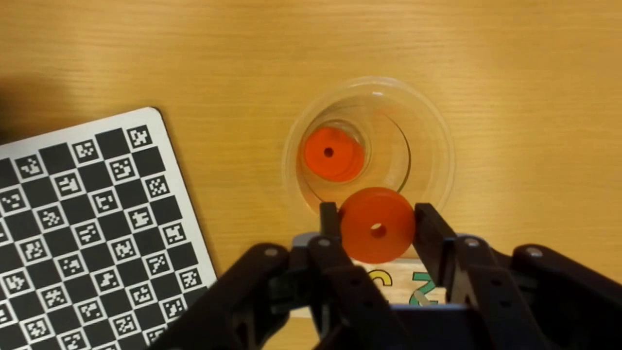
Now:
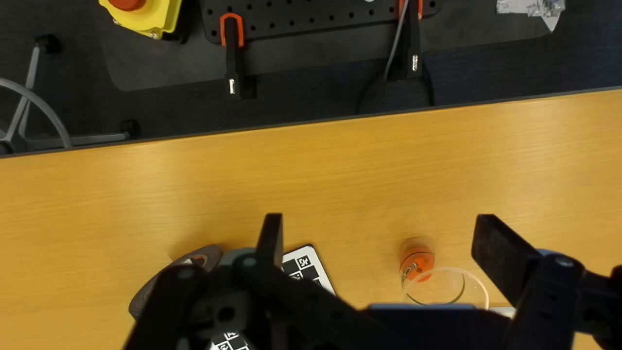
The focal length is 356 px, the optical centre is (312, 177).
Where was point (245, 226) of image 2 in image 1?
[32, 57]
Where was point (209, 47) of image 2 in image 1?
out of view
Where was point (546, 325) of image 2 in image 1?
on the gripper
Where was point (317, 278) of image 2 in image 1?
[162, 173]
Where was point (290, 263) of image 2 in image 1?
[113, 136]
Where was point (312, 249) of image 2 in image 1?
[157, 114]
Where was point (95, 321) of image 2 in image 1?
out of view
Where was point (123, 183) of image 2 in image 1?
out of view
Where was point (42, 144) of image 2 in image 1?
out of view
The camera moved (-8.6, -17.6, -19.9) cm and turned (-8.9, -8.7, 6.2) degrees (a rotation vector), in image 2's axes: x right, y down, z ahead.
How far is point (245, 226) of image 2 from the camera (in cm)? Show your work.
In image 1: (32, 57)
Lens distortion: small
Without the rotation = (32, 57) rotated by (8.9, 8.7, -6.2) degrees = (85, 36)
Disparity in y = 36 − 226 = -190 px
Pixels from centre = 36 − 177 = -141 px
Depth = (focal length × move down − pixels from centre × move ahead) / disparity = (356 × (-17.6) − (-141) × (-19.9)) / (-190) = (-6265.6 − 2805.9) / (-190) = -9071.5 / (-190) = 47.7 cm
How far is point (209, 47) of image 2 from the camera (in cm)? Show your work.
In image 1: out of view, so can't triangulate
Depth by eye ≈ 49.1 cm
